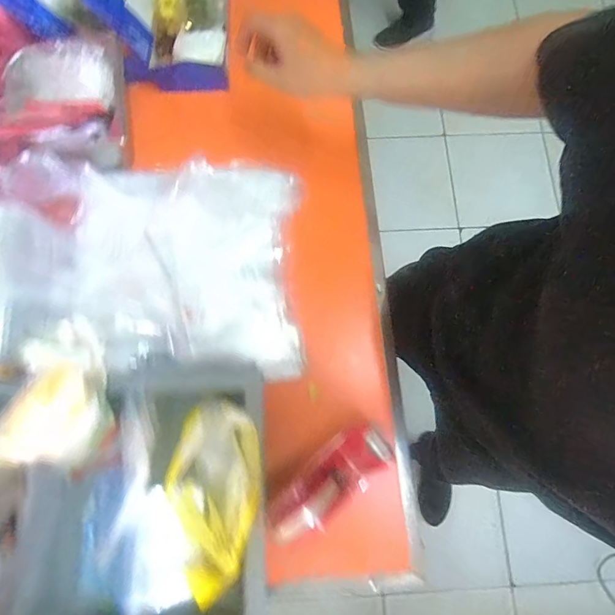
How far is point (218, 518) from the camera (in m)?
0.405
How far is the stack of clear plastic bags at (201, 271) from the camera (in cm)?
53.4
